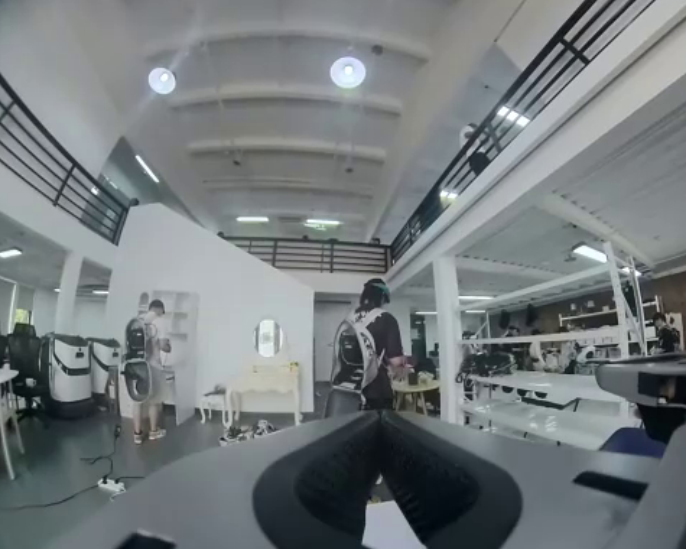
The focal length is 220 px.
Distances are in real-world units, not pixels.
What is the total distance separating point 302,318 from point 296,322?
115 millimetres

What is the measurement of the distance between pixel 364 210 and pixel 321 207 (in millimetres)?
1640

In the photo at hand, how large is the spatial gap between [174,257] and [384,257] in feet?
15.59

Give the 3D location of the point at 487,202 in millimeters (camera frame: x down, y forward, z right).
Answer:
(-803, 1994, 1495)

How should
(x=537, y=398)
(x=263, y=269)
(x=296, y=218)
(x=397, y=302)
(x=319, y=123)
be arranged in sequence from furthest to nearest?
1. (x=296, y=218)
2. (x=397, y=302)
3. (x=319, y=123)
4. (x=263, y=269)
5. (x=537, y=398)

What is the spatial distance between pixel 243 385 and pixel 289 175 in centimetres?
618.2

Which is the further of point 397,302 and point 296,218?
point 296,218

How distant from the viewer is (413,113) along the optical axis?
4307 millimetres

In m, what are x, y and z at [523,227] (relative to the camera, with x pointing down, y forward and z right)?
(-0.754, 2.512, 2.538)

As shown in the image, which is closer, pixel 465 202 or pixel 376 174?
pixel 465 202

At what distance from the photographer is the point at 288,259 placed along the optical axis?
5.50m

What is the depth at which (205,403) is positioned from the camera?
2.71m

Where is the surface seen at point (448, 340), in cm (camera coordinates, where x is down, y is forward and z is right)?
(85.8, 258.6, 138.4)

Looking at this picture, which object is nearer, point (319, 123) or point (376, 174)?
point (319, 123)

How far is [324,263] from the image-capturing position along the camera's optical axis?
554.2cm

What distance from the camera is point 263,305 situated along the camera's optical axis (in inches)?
137.01

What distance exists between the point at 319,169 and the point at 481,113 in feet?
15.32

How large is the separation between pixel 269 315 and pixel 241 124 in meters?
5.07

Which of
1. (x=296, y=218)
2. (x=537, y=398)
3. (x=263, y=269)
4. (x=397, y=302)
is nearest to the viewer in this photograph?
(x=537, y=398)

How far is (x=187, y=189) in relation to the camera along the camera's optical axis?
19.766 feet

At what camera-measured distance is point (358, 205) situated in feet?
26.82

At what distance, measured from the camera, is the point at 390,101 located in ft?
14.65

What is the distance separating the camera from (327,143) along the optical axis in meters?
5.75
